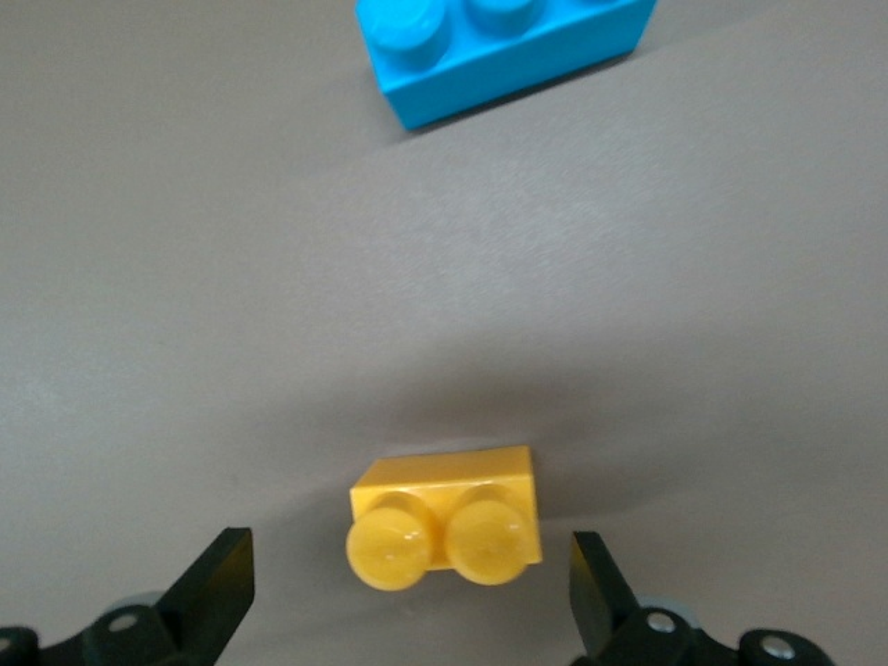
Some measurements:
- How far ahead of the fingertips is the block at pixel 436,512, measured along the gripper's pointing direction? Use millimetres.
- 14 millimetres
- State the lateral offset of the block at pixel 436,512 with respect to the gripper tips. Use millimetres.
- right 6 millimetres
